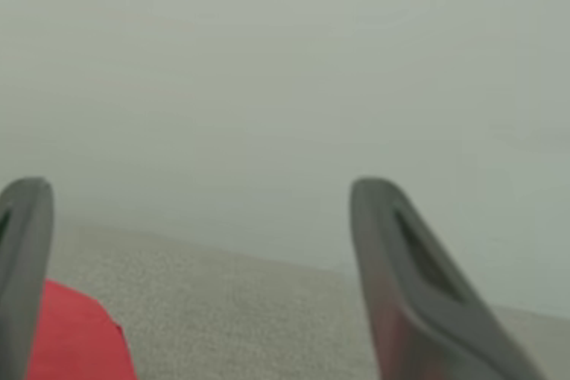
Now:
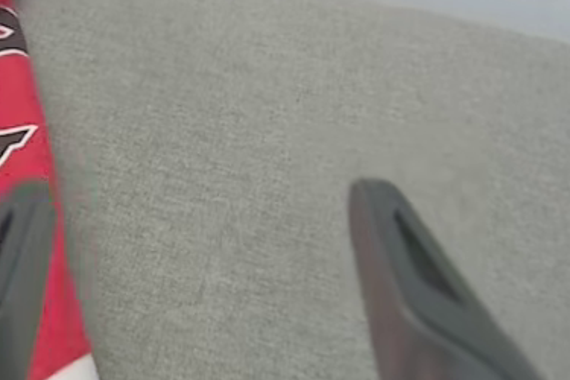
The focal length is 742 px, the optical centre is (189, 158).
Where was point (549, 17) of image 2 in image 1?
out of view
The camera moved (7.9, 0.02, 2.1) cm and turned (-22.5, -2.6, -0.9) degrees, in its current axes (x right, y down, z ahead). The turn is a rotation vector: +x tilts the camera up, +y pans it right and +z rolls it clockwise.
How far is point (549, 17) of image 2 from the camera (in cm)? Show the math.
Same point in image 1: out of view, so can't triangulate
Depth ≈ 59.1 cm
